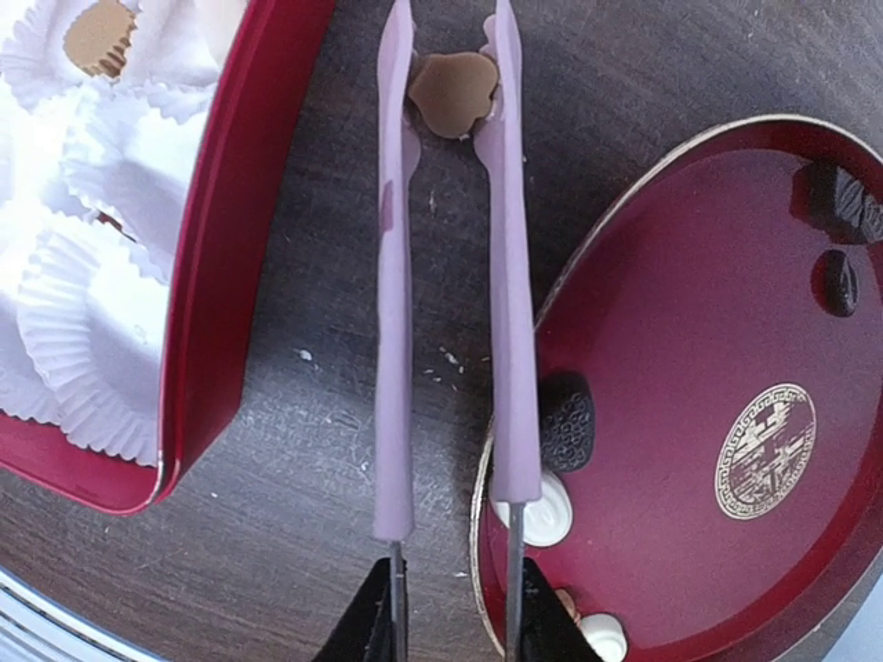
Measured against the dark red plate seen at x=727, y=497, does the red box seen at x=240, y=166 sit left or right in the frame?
Left.
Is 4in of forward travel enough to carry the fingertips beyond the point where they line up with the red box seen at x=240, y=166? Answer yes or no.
Yes.
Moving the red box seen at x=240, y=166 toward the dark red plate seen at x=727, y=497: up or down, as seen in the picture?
Down.
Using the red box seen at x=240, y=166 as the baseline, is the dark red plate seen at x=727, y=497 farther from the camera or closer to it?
Farther.
